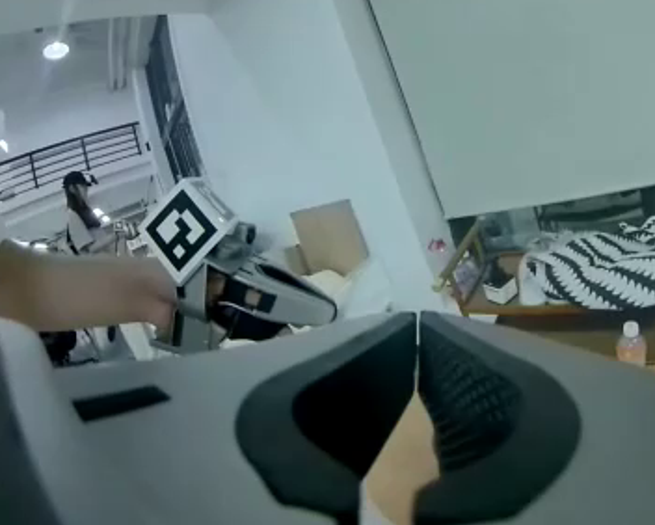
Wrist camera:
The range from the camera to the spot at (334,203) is 60 inches.
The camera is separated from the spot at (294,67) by 49 inches.
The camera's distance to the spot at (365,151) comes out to 45 inches.
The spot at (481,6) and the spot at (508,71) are 11 inches apart.
